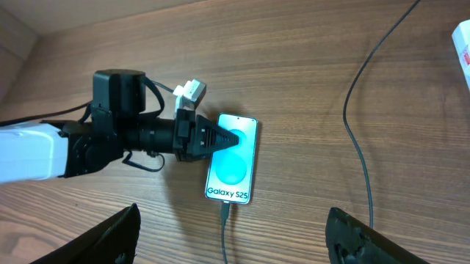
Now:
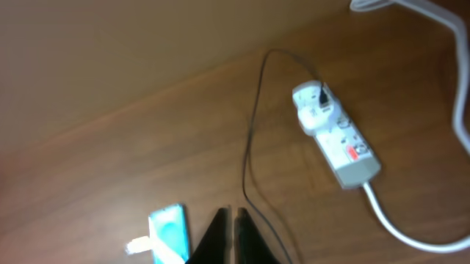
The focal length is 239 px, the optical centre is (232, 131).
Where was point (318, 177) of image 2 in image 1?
[456, 131]
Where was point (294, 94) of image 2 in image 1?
[462, 21]
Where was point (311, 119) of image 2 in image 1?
out of view
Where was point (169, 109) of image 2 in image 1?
[275, 10]
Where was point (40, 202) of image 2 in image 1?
hidden
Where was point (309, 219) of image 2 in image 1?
[425, 174]
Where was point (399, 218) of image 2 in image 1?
out of view
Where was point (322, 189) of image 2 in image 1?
[457, 147]
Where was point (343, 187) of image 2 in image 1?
out of view
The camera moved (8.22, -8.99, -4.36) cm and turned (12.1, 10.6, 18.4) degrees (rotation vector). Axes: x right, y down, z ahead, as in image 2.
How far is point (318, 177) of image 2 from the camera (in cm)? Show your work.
Same point in image 1: (456, 131)
Lens distortion: small
Without the rotation = (456, 131) rotated by (-12.1, -10.6, -18.4) degrees = (382, 123)
Disparity in x = 382 - 318 = 64 px
Pixels from centre = 382 - 232 = 150 px
Depth = (focal length · move right - pixels from centre · move ahead) / disparity = (239 · 8.22 - 150 · (-4.36)) / 64 = (1964.58 - (-654)) / 64 = 2618.58 / 64 = 40.9 cm
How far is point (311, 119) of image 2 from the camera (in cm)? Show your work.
Same point in image 1: out of view, so can't triangulate
Depth by eye ≈ 39.5 cm
